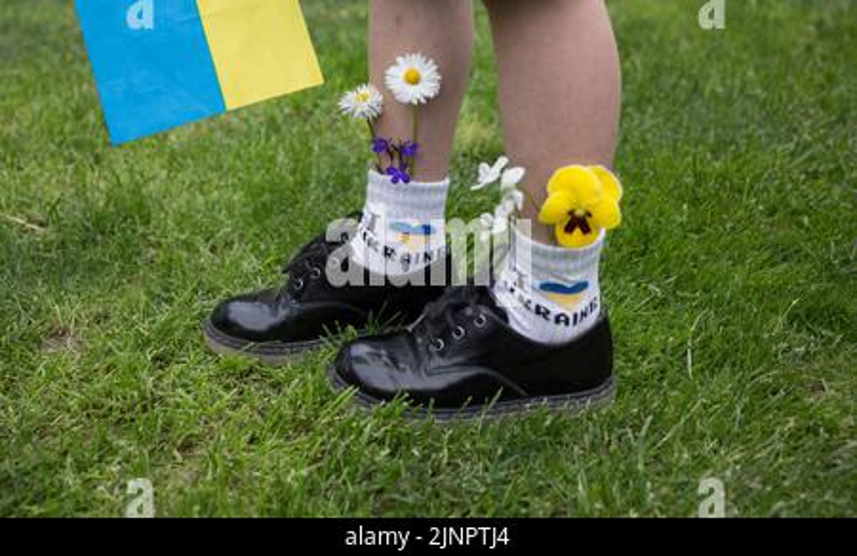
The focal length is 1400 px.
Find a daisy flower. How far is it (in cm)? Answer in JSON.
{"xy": [414, 79], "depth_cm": 111.0}
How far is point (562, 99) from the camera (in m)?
1.034
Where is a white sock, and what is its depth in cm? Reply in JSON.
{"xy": [551, 290], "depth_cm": 107.7}
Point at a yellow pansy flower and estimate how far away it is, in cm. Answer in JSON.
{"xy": [581, 204], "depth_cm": 102.5}
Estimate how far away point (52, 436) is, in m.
1.099
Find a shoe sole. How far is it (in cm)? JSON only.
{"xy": [492, 408], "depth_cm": 111.0}
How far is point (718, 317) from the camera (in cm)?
127.2
